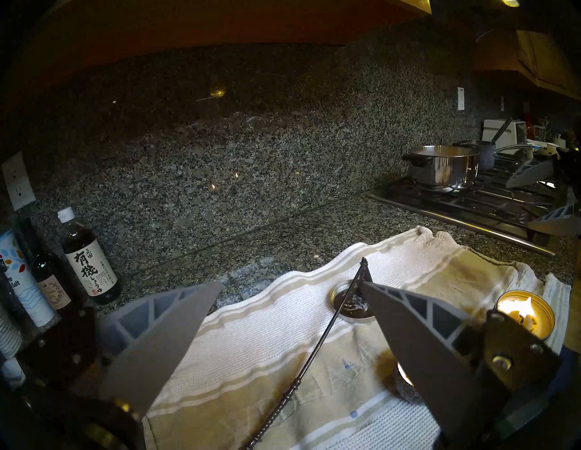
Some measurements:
Camera-to-stove at (x=471, y=201) range?
A: 190 cm
B: 51 cm
C: 26 cm
D: 98 cm
B
For this image, determine the depth of the steel pot at (x=446, y=168).
A: 54 cm
B: 110 cm
A
Depth of the spot at pixel (x=432, y=26) from the viewer?
A: 39 cm
B: 70 cm
B
i need the depth for the spot at pixel (x=420, y=408)
A: 8 cm
B: 18 cm
C: 2 cm
D: 4 cm
B
If I drew a straight line from the steel pot at (x=446, y=168) to the stove at (x=471, y=201), how long would it be?
A: 16 cm
B: 24 cm
C: 7 cm
D: 11 cm
D
Please report the distance between the lens and the spot at pixel (x=107, y=213).
A: 19 cm
B: 43 cm
B
